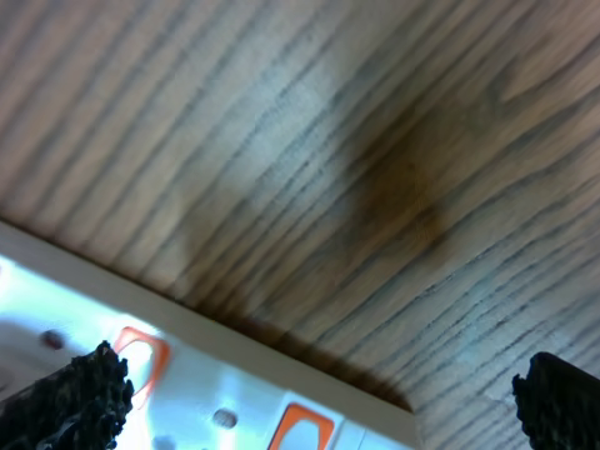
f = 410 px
### What's the distance from my viewpoint to point [340, 79]?
[A] 11.6 centimeters
[B] 22.0 centimeters
[A] 11.6 centimeters

### Length of the straight line joining point [313, 419] and point [151, 300]?
[A] 12.4 centimeters
[B] 6.3 centimeters
[B] 6.3 centimeters

### What's the range from the camera to point [303, 84]?
[A] 7.6 centimeters
[B] 11.8 centimeters
[B] 11.8 centimeters

### How far is point [340, 79] located from point [70, 235]?
[A] 16.5 centimeters
[B] 6.2 centimeters
[C] 10.1 centimeters
[C] 10.1 centimeters

### How much distance separates the camera from point [389, 76]?
[A] 11.4 centimeters
[B] 6.1 centimeters
[A] 11.4 centimeters

### Let me know the depth of point [151, 300].
[A] 13.4 centimeters
[B] 28.8 centimeters
[C] 61.8 centimeters
[A] 13.4 centimeters

### Report the depth value at point [313, 419].
[A] 18.2 centimeters
[B] 12.1 centimeters
[B] 12.1 centimeters

### distance point [389, 76] and point [303, 84]
[A] 4.0 centimeters
[B] 2.5 centimeters
[B] 2.5 centimeters

